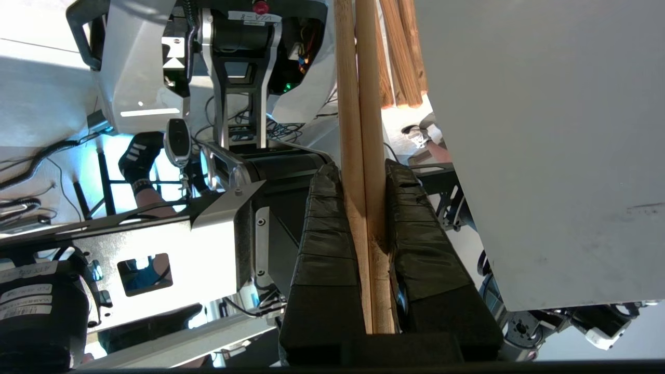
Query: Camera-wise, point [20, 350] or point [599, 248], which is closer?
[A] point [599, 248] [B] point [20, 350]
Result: [A] point [599, 248]
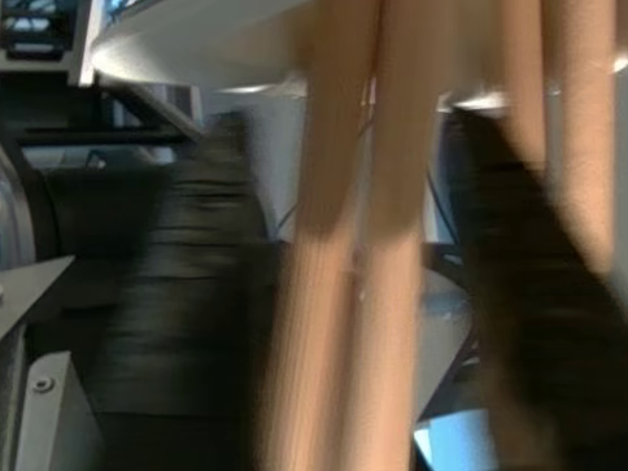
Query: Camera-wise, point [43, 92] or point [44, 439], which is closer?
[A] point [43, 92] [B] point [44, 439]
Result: [B] point [44, 439]
